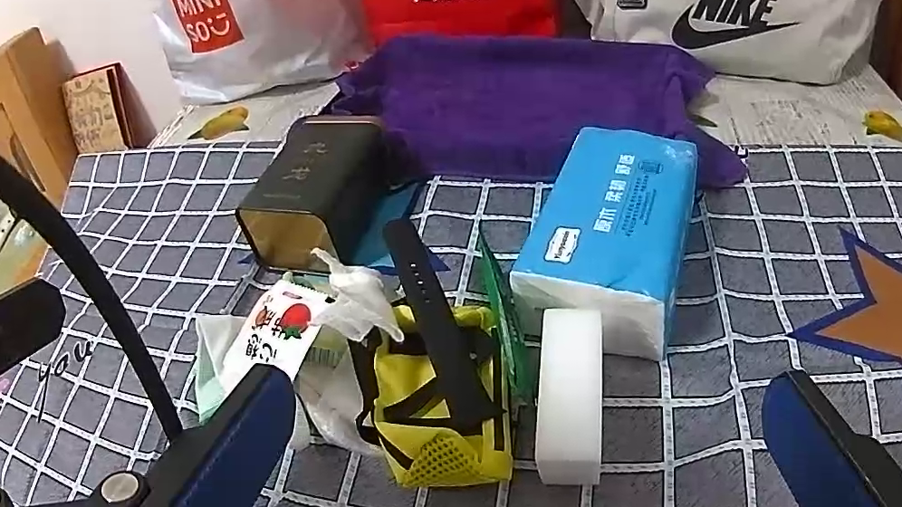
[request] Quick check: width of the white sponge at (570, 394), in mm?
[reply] 30 mm
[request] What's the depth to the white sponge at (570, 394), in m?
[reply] 0.249 m
